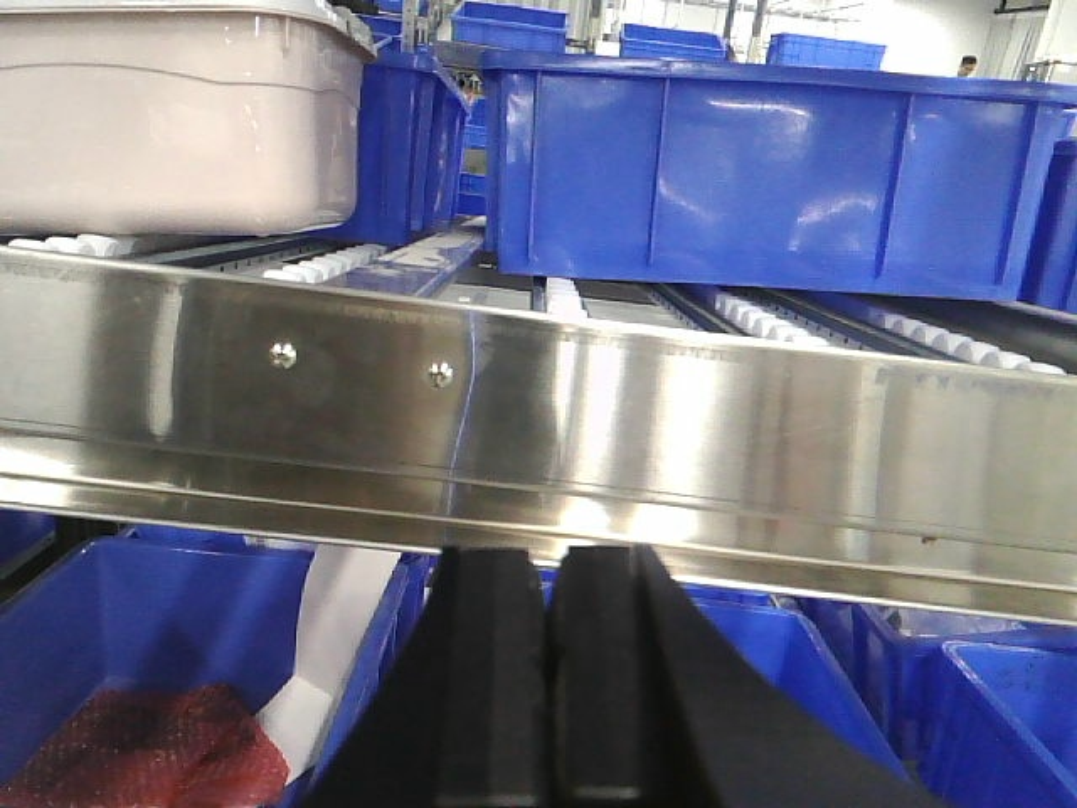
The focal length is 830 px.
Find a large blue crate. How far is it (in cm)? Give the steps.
Location: (838, 180)
Endpoints: (488, 161), (1040, 192)
Apparent size = √((1040 - 488)² + (192 - 161)²) = 553 px
Actual size ≈ 42.5 cm
Distance = focal length · actual size / apparent size = 830 · 42.5 / 553 = 63.8 cm
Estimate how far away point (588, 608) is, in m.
0.10
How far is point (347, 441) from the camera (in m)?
0.31
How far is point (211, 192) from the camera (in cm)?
52.9
